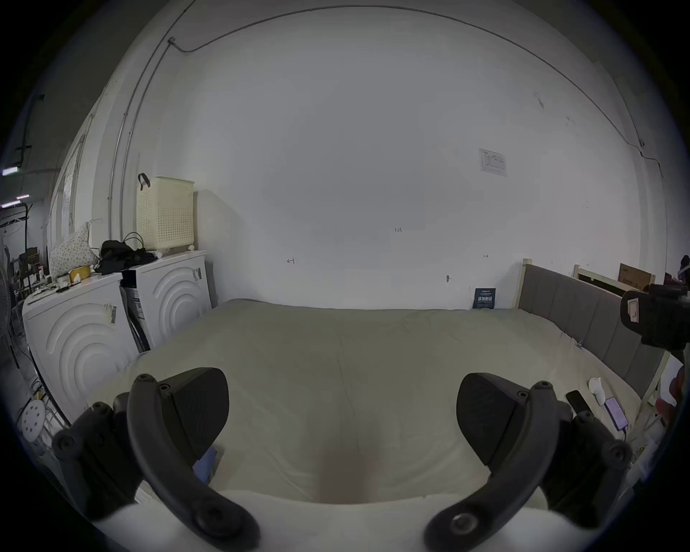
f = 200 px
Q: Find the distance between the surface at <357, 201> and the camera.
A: ~1106 mm.
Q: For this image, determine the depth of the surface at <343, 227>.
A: ~1146 mm.
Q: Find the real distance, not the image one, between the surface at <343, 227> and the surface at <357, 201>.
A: ~172 mm.
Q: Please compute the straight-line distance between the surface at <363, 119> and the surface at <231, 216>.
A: ~1026 mm.
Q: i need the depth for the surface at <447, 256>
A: ~1145 mm.
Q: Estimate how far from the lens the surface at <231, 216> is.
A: ~1167 mm.
